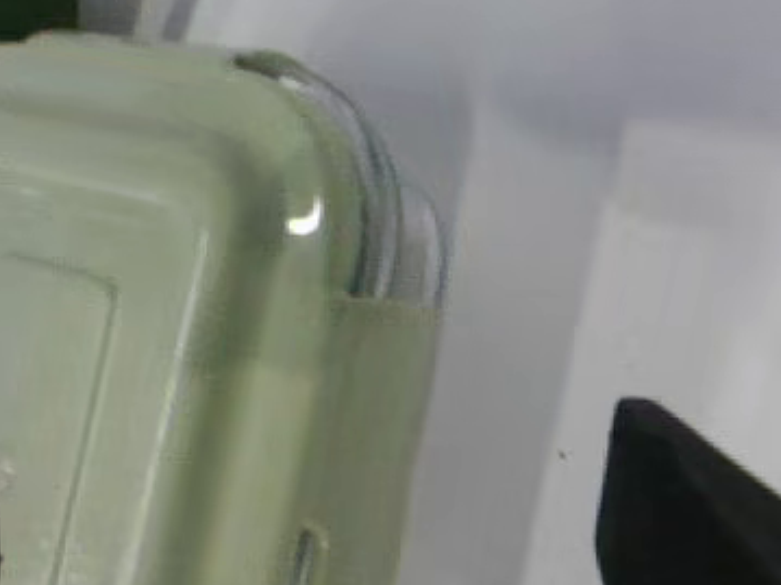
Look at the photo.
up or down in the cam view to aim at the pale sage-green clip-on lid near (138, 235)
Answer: up
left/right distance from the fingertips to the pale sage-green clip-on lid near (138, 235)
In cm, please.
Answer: 2.1 left
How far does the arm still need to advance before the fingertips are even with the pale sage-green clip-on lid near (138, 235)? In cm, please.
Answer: 4.3
